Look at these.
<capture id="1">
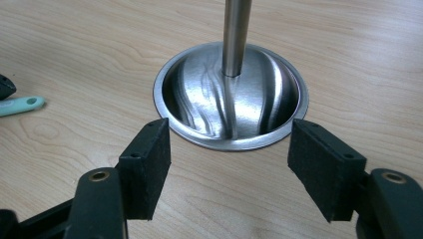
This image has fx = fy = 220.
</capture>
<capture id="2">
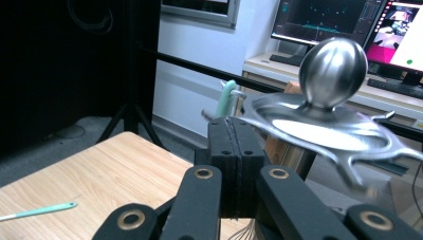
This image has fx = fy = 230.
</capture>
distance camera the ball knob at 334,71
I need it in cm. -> 11.4
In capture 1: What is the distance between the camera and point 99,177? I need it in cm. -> 6.6
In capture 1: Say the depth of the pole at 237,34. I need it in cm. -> 16.3
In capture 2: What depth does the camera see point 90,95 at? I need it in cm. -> 156.0
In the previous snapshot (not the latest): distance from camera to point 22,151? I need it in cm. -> 16.8
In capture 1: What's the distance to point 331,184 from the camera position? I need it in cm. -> 7.2
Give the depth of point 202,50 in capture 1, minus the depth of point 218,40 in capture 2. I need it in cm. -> -122.3
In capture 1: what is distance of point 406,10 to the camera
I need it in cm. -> 30.8
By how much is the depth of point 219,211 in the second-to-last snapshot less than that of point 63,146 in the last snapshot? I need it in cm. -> 139.1
